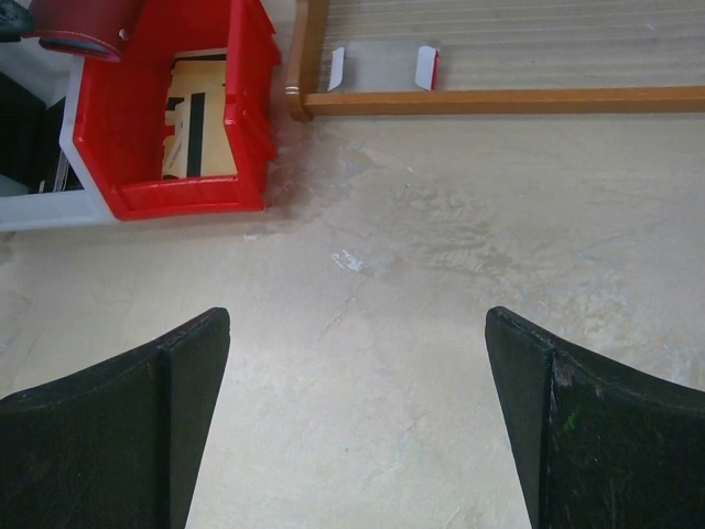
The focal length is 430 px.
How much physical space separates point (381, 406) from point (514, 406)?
7.16 inches

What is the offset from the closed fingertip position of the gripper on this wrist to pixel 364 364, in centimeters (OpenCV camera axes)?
(0.4, 5.0, 15.3)

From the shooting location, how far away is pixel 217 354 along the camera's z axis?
5.40 inches

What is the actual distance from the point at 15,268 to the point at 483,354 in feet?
1.307

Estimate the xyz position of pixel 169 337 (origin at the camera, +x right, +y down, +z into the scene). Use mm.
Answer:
(-50, 18, 112)

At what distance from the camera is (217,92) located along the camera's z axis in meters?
0.358

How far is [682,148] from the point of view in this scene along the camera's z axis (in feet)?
0.967

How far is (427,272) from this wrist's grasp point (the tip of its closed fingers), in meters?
0.167

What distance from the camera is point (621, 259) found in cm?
28.6

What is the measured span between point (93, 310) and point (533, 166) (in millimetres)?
363

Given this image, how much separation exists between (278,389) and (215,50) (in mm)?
295

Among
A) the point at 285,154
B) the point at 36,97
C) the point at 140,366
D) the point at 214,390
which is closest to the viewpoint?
the point at 140,366

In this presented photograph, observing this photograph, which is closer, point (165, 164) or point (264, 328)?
point (264, 328)

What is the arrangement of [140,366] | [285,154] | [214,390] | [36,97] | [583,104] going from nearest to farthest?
[140,366]
[214,390]
[583,104]
[285,154]
[36,97]

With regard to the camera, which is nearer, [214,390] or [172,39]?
[214,390]

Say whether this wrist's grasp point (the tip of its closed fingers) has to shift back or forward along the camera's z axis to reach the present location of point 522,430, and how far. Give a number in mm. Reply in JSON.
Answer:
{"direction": "back", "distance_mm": 34}

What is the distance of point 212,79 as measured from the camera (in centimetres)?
36.4

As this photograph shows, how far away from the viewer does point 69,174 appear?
1.170ft

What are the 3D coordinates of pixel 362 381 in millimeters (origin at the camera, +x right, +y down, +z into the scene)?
(2, 77, 300)

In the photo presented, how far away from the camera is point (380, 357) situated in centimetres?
30.1

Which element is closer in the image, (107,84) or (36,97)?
(107,84)

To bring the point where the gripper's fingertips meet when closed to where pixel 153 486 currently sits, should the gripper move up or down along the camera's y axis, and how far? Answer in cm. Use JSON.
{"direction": "down", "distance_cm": 3.2}

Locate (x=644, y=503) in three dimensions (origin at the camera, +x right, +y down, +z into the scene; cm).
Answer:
(4.6, 3.8, 6.9)

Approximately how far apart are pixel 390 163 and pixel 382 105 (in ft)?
0.140

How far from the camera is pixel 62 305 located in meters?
0.358

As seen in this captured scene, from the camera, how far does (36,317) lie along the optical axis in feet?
1.180

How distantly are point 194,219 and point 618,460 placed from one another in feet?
1.117
